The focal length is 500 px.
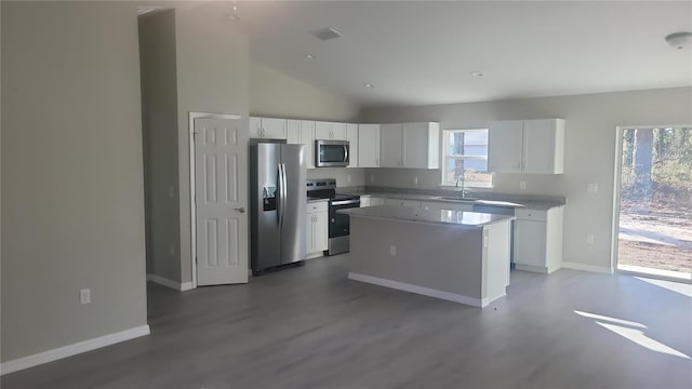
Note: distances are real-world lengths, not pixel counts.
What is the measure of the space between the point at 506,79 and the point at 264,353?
442 cm

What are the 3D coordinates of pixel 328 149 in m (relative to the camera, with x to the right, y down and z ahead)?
(-0.28, -0.69, 7.74)

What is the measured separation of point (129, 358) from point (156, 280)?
236 cm

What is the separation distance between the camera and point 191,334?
4.32 m

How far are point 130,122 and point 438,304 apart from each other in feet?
11.2

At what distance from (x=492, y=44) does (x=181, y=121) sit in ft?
11.3

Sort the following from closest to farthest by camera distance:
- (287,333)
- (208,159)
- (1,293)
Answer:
(1,293) → (287,333) → (208,159)

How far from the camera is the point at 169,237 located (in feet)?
19.3

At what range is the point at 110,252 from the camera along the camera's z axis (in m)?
4.05

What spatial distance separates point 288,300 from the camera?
5.30m

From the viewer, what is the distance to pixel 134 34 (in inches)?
161

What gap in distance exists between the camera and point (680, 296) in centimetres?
547

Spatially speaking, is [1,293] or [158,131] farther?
[158,131]

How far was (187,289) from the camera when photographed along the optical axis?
18.8ft

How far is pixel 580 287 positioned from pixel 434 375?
10.2 ft

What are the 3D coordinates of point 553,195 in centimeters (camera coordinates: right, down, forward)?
(285, 1, 690)

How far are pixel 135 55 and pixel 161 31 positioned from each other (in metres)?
1.74

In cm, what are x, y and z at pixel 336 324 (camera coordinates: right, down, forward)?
(-8, 119, 458)

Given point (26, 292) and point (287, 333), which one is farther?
point (287, 333)

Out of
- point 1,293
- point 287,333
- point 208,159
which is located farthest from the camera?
point 208,159

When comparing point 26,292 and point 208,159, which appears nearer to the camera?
point 26,292

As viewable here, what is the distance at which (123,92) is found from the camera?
4.06 meters

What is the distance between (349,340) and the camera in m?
4.18
